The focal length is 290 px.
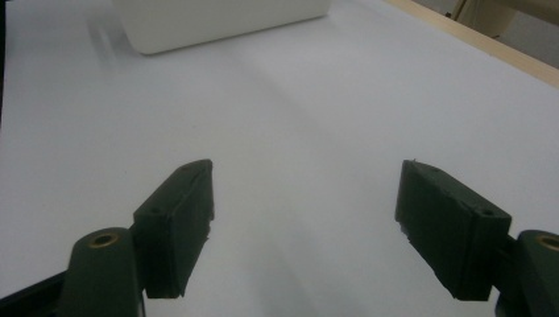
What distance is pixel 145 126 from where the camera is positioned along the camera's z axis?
247 mm

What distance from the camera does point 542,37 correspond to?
1904 millimetres

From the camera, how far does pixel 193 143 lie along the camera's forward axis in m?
0.235

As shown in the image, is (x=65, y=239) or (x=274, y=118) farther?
(x=274, y=118)

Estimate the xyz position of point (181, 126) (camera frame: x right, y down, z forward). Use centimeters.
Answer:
(-8.5, -2.8, 24.8)

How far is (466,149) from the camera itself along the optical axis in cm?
24.0

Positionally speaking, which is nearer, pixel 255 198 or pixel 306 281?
pixel 306 281

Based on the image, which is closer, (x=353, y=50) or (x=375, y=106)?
(x=375, y=106)

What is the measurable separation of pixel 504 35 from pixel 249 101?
247.3 cm

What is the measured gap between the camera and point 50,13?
375 mm

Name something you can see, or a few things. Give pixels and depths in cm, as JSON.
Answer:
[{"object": "long white bin", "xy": [218, 21], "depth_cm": 32.2}]

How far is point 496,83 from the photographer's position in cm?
30.5

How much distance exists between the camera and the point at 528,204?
0.674 feet

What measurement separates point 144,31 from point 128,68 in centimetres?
4.2

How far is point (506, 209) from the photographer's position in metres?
0.202

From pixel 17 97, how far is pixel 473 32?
1.932 ft

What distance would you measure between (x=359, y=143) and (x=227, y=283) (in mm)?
149

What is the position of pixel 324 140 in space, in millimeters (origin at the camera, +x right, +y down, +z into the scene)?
(39, -15, 242)
